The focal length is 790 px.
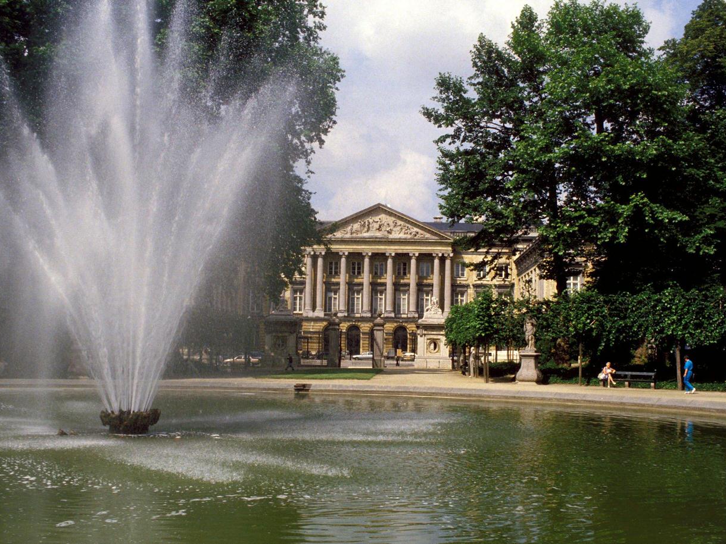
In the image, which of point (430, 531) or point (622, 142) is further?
point (622, 142)

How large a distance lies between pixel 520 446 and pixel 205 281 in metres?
24.8

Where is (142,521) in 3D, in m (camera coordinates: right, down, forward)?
(-2.29, 2.60, 8.15)

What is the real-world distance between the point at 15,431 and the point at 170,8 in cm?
2199

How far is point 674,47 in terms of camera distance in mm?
39509

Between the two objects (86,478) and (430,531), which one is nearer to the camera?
(430,531)

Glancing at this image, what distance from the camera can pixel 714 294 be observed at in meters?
32.5

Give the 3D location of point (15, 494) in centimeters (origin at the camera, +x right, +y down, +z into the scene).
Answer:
(-412, 265, 929)

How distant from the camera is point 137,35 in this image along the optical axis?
23316 mm

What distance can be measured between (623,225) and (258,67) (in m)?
16.4

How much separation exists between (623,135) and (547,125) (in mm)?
3496

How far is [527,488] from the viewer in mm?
10396

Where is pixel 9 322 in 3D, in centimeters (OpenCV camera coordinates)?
(-1560, 222, 3453)

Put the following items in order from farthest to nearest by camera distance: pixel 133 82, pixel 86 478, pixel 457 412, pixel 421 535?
pixel 133 82 > pixel 457 412 > pixel 86 478 > pixel 421 535

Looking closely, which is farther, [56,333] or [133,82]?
[56,333]

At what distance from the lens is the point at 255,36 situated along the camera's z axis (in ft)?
109

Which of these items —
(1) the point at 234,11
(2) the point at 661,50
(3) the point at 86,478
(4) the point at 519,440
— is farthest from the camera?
(2) the point at 661,50

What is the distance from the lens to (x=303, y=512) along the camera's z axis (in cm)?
874

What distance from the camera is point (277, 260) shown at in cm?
4118

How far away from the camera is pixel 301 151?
38487mm

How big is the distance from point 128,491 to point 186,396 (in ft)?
51.5

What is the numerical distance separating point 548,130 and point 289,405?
58.4 feet

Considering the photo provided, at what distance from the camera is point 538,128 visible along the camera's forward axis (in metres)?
34.2
